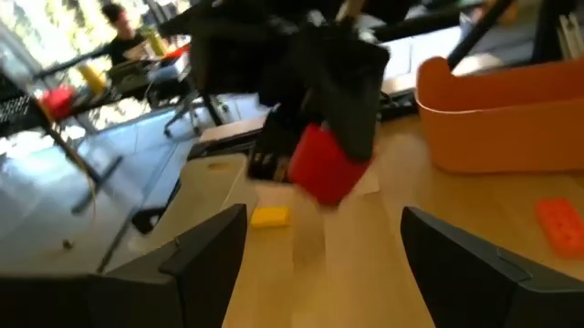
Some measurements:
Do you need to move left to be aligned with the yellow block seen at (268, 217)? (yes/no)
Yes
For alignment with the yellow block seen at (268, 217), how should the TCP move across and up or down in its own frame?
Left: 0.054 meters, then down: 0.186 meters
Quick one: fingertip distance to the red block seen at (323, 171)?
0.048 meters
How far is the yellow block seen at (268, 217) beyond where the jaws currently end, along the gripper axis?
0.328 meters
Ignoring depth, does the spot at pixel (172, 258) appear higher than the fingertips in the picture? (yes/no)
No
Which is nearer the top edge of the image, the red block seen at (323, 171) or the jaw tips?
The red block seen at (323, 171)
